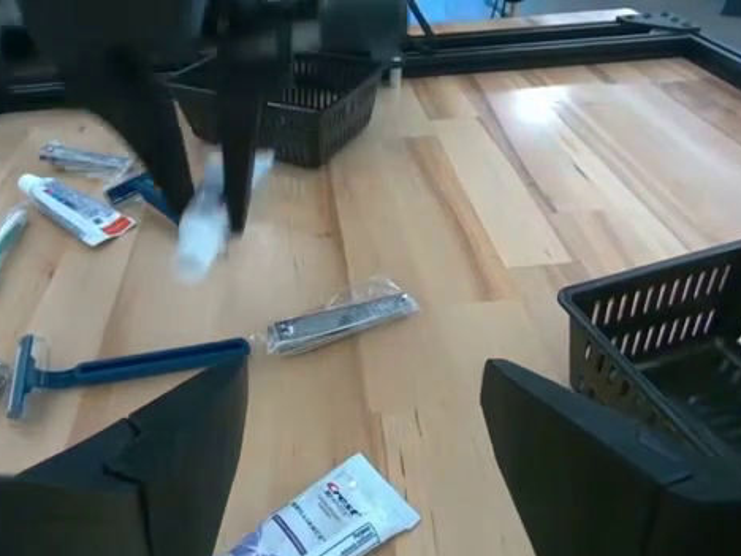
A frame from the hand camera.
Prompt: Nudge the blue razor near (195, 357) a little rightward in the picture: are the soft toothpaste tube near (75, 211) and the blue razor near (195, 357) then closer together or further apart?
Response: further apart

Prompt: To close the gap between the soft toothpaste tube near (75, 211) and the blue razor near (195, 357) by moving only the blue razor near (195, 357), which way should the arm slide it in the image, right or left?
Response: left

